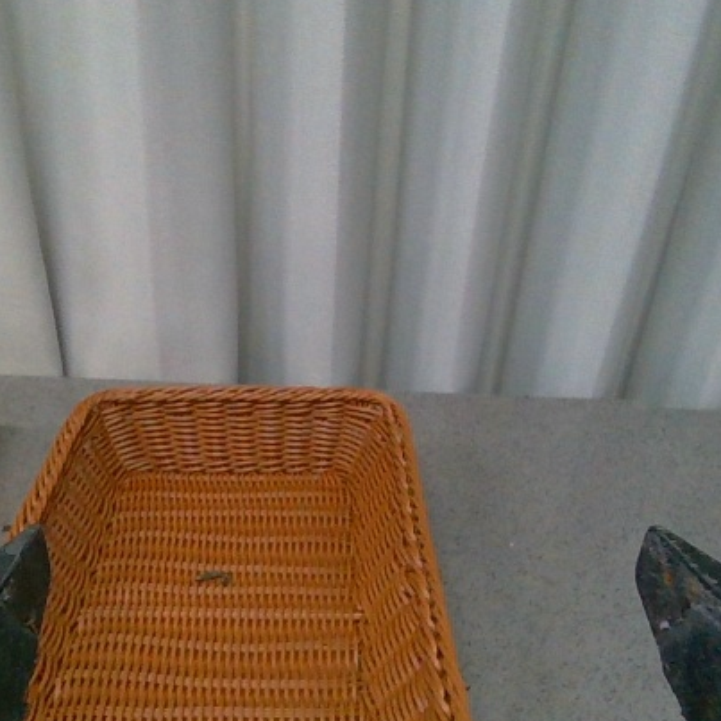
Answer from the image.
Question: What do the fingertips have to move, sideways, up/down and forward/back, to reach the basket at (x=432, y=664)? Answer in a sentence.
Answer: Using the gripper's own axes, the move from the fingertips to the basket at (x=432, y=664) is 6.8 cm right, 21.4 cm down and 14.9 cm forward.

